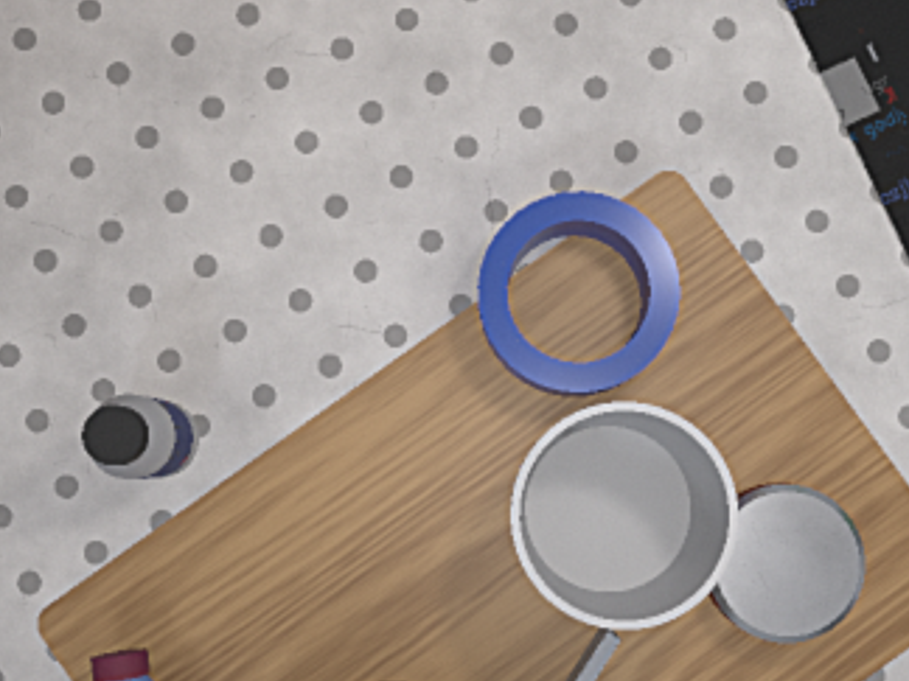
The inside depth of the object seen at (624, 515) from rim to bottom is 9.7 cm.
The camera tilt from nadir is 6°.
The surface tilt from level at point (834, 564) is 0°.
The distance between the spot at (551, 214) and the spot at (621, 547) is 18.8 cm.
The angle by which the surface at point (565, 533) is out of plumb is 90°.
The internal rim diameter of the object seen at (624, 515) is 10.2 cm.
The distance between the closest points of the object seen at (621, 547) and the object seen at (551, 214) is 1.0 cm.
